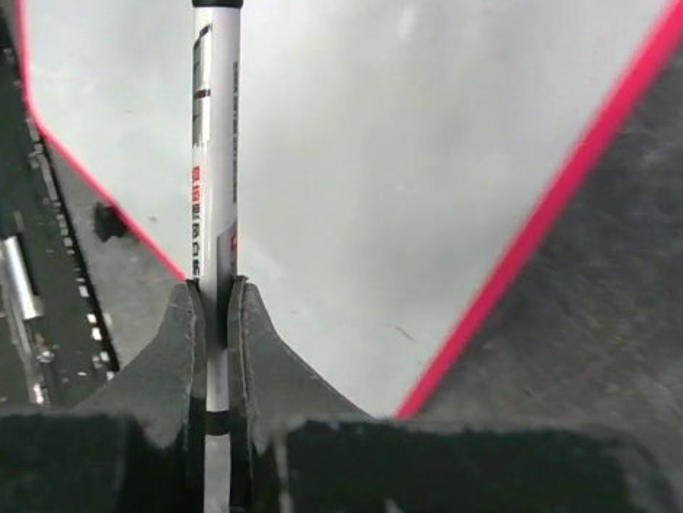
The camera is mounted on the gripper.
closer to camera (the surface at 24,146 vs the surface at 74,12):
surface at 74,12
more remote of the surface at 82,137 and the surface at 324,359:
surface at 82,137
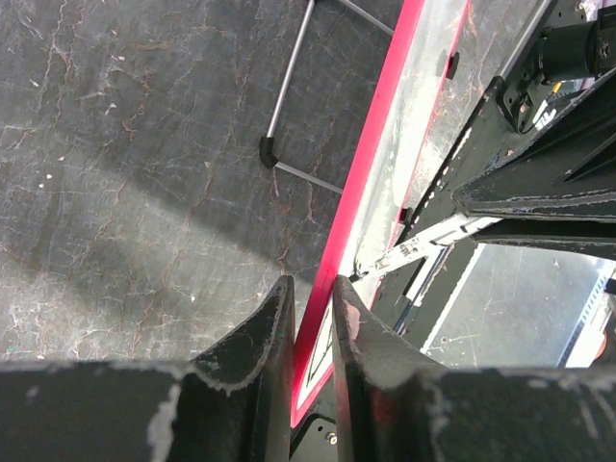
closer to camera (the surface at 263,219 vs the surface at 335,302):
surface at 335,302
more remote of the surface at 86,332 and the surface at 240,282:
surface at 240,282
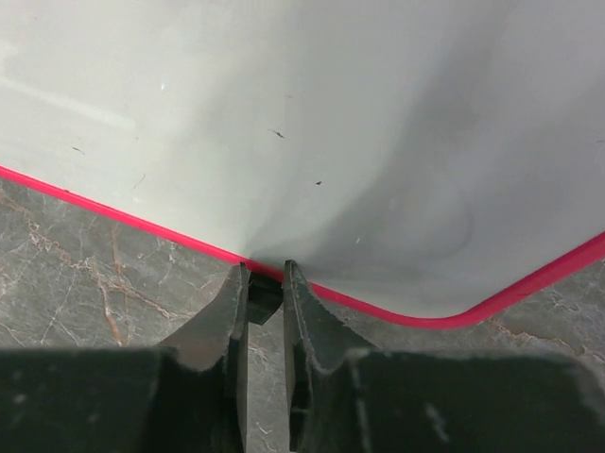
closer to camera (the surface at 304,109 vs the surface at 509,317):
surface at 304,109
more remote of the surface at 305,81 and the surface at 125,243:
surface at 125,243
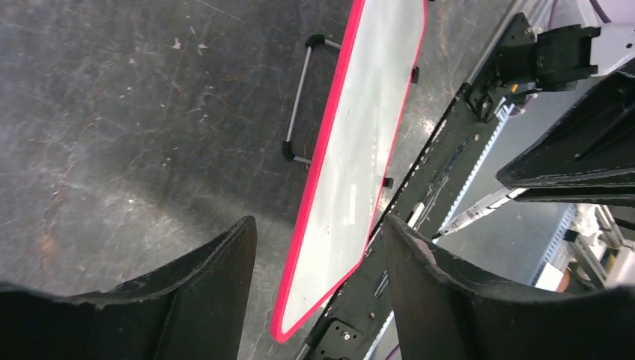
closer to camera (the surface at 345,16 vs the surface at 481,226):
surface at 345,16
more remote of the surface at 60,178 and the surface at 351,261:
surface at 351,261
